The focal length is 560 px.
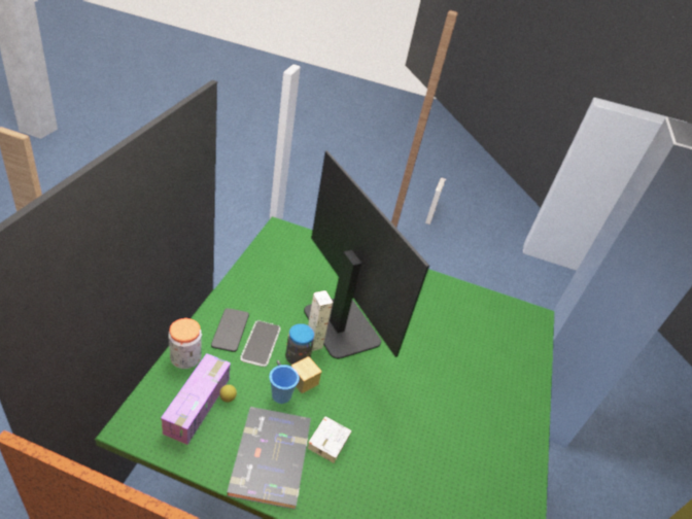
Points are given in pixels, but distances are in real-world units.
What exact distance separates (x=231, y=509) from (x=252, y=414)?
98.2cm

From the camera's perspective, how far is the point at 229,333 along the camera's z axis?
156.7cm

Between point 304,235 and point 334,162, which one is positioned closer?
point 334,162

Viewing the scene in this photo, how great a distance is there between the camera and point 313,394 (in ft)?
4.81

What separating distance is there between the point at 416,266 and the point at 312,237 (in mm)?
539

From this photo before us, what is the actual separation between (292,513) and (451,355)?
0.67 m

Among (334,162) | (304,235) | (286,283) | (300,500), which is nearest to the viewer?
(300,500)

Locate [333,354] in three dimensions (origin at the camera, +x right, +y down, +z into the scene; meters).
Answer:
(-0.037, 0.269, 1.570)

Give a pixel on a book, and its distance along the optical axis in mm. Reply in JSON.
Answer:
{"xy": [270, 458], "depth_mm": 1288}

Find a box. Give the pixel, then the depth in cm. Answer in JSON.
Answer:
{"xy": [329, 440], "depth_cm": 134.1}

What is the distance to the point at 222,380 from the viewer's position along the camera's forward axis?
140.1 centimetres

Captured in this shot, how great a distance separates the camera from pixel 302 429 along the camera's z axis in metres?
1.36

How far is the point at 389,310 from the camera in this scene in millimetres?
1398

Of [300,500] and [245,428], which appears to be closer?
[300,500]

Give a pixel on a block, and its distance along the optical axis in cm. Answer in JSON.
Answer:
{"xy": [307, 375], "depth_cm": 144.1}

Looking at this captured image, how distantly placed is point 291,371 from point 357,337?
0.28 metres

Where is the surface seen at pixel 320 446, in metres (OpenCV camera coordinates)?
(-0.061, 0.446, 1.325)

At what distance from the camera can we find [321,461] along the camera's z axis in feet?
4.35

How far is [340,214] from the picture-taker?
60.25 inches

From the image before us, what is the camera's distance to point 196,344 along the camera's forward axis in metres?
1.42
